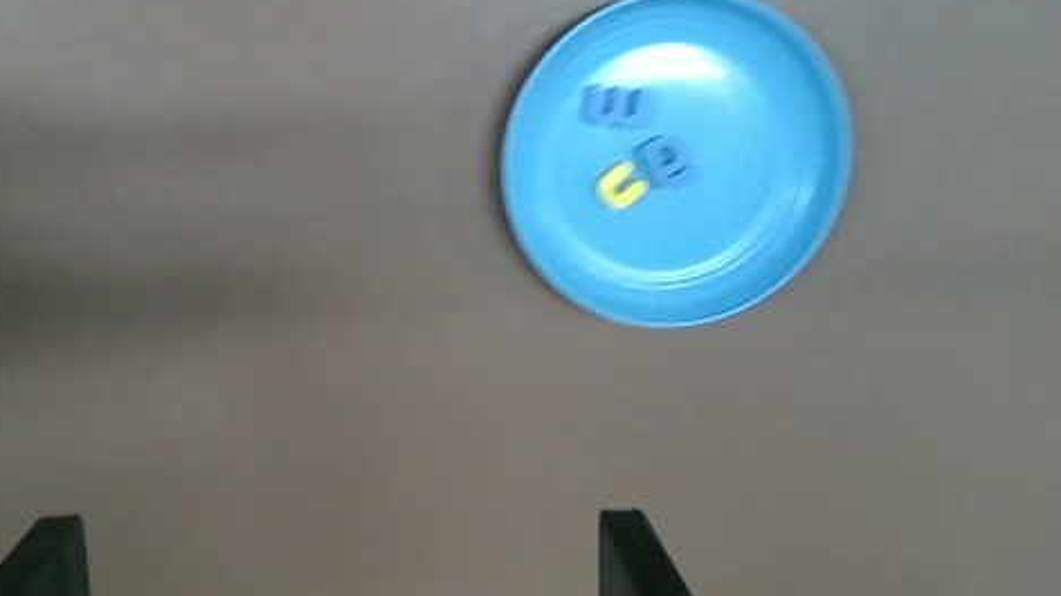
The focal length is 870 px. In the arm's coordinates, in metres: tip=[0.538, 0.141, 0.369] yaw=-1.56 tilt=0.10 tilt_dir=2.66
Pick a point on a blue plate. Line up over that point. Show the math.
Blue plate: pixel (679, 138)
Going straight down, the gripper lands at: (407, 182)
Gap right in the image ≈ 0.161 m
Gap up in the image ≈ 0.027 m
Image right, in the arm's axes = (cos(yaw), sin(yaw)) = (cos(-1.56), sin(-1.56)) = (0.011, -1.000)
Image up, in the arm's axes = (-sin(yaw), cos(yaw)) = (1.000, 0.011)
Move = gap right * image right + gap up * image up = 0.161 * (0.011, -1.000) + 0.027 * (1.000, 0.011) = (0.029, -0.161) m
New position = tip + move = (0.538, 0.141) + (0.029, -0.161) = (0.567, -0.020) m
Distance to move = sqrt(0.029^2 + (-0.161)^2) = 0.164 m
Lined up before moving (within 0.02 m)? 0.164 >= 0.02, so no
